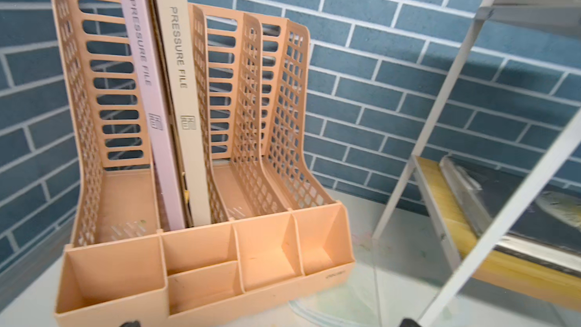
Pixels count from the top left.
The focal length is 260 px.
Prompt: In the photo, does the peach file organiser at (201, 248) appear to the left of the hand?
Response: yes

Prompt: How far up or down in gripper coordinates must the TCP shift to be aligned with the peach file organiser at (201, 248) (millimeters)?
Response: 125 mm down

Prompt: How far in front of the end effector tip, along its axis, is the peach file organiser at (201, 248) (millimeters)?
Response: 175 mm

